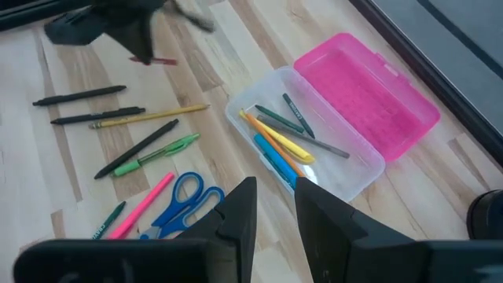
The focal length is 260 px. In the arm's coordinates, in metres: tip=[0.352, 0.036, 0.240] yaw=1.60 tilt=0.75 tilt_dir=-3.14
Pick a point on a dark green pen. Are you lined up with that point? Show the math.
Dark green pen: at (118, 211)
Spot straight below the gripper: (255, 229)
Error right in the picture ≈ -0.189 m
Error up in the picture ≈ 0.023 m
Picture right, in the arm's axes = (cos(yaw), sin(yaw)) = (cos(1.60), sin(1.60)) = (-0.029, 1.000)
Picture up, in the arm's axes = (-sin(yaw), cos(yaw)) = (-1.000, -0.029)
Move = error right × picture right + error up × picture up = -0.189 × (-0.029, 1.000) + 0.023 × (-1.000, -0.029) = (-0.018, -0.190) m
Target = tip + move = (0.352, 0.036) + (-0.018, -0.190) = (0.334, -0.154) m
Distance to move = √((-0.018)² + (-0.190)²) = 0.191 m
Lined up (within 0.02 m)? 0.191 ≥ 0.02, so no
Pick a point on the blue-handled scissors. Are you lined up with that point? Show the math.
Blue-handled scissors: at (170, 223)
Spot straight below the gripper: (255, 229)
Error right in the picture ≈ -0.115 m
Error up in the picture ≈ 0.006 m
Picture right, in the arm's axes = (cos(yaw), sin(yaw)) = (cos(1.60), sin(1.60)) = (-0.029, 1.000)
Picture up, in the arm's axes = (-sin(yaw), cos(yaw)) = (-1.000, -0.029)
Move = error right × picture right + error up × picture up = -0.115 × (-0.029, 1.000) + 0.006 × (-1.000, -0.029) = (-0.003, -0.115) m
Target = tip + move = (0.352, 0.036) + (-0.003, -0.115) = (0.349, -0.079) m
Distance to move = √((-0.003)² + (-0.115)²) = 0.115 m
Lined up (within 0.02 m)? 0.115 ≥ 0.02, so no
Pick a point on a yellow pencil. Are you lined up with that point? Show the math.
Yellow pencil: at (108, 123)
Spot straight below the gripper: (255, 229)
Error right in the picture ≈ -0.231 m
Error up in the picture ≈ 0.157 m
Picture right, in the arm's axes = (cos(yaw), sin(yaw)) = (cos(1.60), sin(1.60)) = (-0.029, 1.000)
Picture up, in the arm's axes = (-sin(yaw), cos(yaw)) = (-1.000, -0.029)
Move = error right × picture right + error up × picture up = -0.231 × (-0.029, 1.000) + 0.157 × (-1.000, -0.029) = (-0.150, -0.236) m
Target = tip + move = (0.352, 0.036) + (-0.150, -0.236) = (0.202, -0.200) m
Distance to move = √((-0.150)² + (-0.236)²) = 0.280 m
Lined up (within 0.02 m)? 0.280 ≥ 0.02, so no
